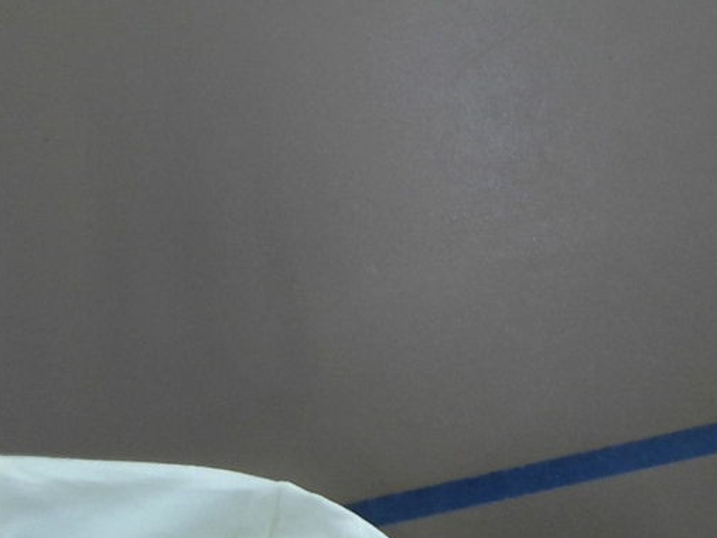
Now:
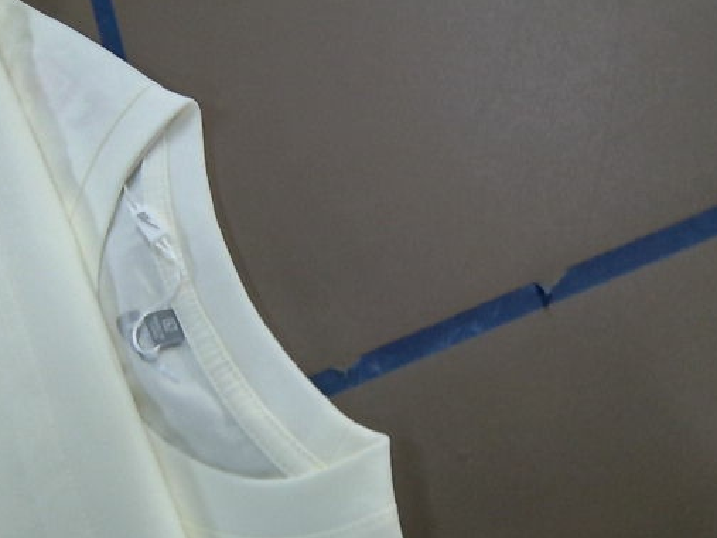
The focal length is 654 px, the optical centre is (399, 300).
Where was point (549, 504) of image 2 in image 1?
out of view
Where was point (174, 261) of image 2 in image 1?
out of view
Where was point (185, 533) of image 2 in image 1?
out of view
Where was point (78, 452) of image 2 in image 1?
out of view
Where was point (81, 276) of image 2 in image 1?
out of view
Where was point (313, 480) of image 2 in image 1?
out of view
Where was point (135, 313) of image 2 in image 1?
out of view
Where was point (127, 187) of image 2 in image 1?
out of view
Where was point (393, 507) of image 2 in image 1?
out of view
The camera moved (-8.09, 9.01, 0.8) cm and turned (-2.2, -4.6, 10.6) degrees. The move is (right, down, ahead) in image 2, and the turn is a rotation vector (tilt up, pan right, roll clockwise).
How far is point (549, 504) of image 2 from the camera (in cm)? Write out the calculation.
In image 1: out of view, so can't triangulate
Estimated depth ≈ 21.0 cm
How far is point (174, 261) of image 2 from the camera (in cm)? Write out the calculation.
In image 1: out of view, so can't triangulate
Estimated depth ≈ 26.4 cm
